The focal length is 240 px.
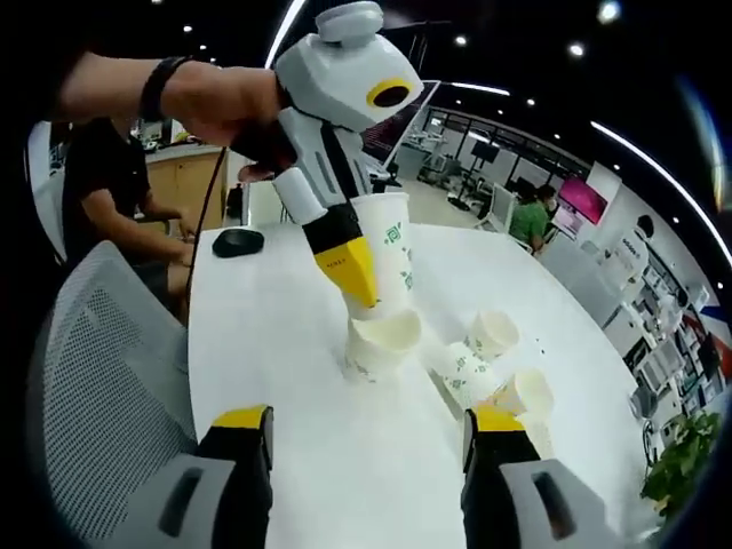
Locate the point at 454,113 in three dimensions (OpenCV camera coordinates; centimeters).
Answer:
(209.3, -426.8, 433.8)

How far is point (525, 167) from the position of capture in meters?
3.725

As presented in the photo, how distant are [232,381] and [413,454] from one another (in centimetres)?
21.7

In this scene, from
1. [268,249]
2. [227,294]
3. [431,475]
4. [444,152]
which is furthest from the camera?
[444,152]

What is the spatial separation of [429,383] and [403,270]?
20.0cm

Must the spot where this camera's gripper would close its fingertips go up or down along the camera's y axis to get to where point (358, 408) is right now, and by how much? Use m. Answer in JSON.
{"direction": "down", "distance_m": 0.078}

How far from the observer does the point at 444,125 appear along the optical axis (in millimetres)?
4666

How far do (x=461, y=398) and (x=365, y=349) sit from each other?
142 millimetres

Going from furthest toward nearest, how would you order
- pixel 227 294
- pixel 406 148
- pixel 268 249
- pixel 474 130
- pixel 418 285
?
1. pixel 474 130
2. pixel 406 148
3. pixel 418 285
4. pixel 268 249
5. pixel 227 294

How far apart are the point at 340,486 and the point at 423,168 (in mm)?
5270

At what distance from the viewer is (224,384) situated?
0.715 ft

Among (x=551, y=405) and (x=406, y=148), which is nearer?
(x=551, y=405)

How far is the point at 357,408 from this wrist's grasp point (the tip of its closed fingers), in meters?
0.143

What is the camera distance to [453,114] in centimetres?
441.2

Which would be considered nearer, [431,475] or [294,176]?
[294,176]

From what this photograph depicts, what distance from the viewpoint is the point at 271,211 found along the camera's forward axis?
2041 millimetres

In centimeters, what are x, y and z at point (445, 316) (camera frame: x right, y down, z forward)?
(13.9, 4.6, 41.3)

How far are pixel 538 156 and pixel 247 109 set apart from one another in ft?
18.189

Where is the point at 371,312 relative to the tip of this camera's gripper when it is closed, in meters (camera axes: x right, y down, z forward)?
(-0.009, -0.040, 0.039)

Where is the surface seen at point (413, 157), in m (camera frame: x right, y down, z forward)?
(0.872, -2.551, 4.021)

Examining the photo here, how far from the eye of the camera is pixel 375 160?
17.91 inches

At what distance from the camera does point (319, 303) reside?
355 millimetres

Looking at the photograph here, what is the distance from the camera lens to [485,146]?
3073mm

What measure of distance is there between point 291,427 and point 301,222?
202mm

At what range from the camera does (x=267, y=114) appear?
0.336 feet

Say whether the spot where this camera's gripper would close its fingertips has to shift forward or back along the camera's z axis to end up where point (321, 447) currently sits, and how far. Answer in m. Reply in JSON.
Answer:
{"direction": "forward", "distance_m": 0.074}

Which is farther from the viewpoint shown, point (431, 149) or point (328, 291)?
point (431, 149)
